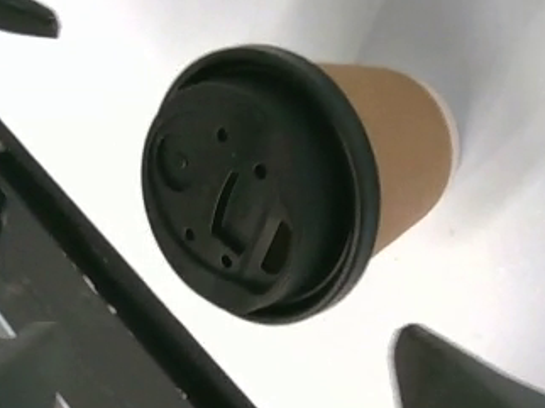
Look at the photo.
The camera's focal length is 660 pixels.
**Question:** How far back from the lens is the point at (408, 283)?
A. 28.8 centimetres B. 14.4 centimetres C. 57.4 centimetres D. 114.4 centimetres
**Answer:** A

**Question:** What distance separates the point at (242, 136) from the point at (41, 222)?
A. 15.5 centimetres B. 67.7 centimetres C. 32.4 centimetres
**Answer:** C

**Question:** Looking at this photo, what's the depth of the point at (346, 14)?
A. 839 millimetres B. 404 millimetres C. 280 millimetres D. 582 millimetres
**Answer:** C

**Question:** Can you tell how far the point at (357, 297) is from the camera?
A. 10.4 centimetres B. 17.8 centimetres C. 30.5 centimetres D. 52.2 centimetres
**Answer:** C

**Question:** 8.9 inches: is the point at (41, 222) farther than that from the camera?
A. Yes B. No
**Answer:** A

